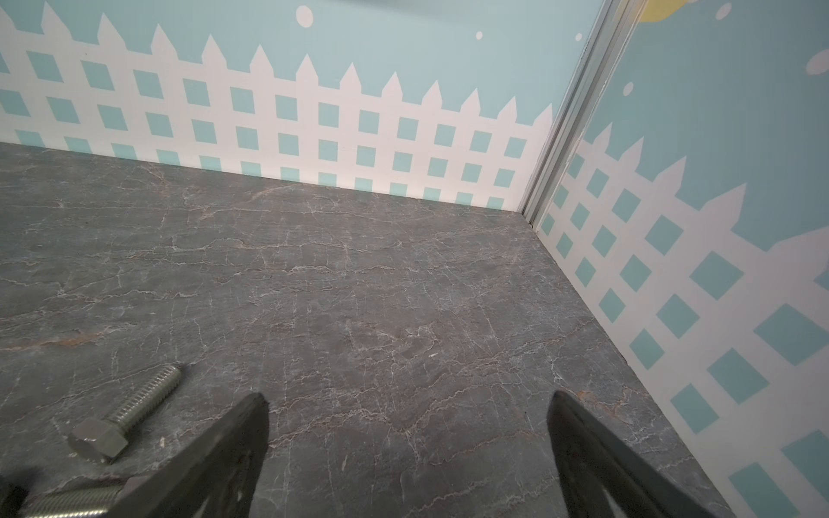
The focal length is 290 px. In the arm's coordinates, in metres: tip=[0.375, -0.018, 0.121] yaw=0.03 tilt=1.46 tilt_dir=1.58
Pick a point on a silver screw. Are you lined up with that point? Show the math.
Silver screw: at (96, 439)
Spot straight below the gripper: below the image
Error right in the image ≈ -0.149 m
Error up in the image ≈ 0.026 m
Image right, in the arm's axes = (cos(yaw), sin(yaw)) = (cos(0.03), sin(0.03)) = (1.000, 0.030)
Image up, in the arm's axes = (-sin(yaw), cos(yaw)) = (-0.030, 1.000)
Move = error right × image right + error up × image up = -0.149 × (1.000, 0.030) + 0.026 × (-0.030, 1.000) = (-0.150, 0.022) m
Target = tip + move = (0.375, -0.018) + (-0.150, 0.022) = (0.225, 0.004) m
Length of the move = √((-0.150)² + 0.022²) = 0.152 m
Lined up (within 0.02 m)? 0.152 ≥ 0.02, so no
